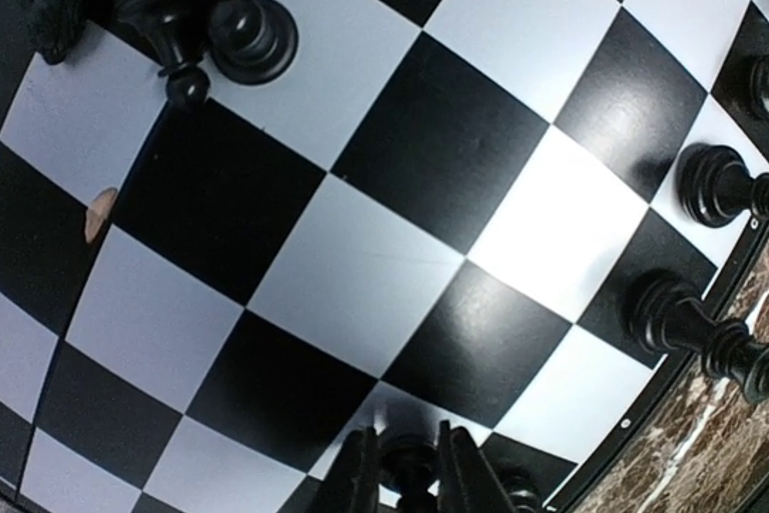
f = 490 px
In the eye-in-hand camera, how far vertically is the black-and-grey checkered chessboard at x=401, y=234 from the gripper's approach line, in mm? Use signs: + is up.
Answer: +42
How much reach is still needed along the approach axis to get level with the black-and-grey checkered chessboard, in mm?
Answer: 18
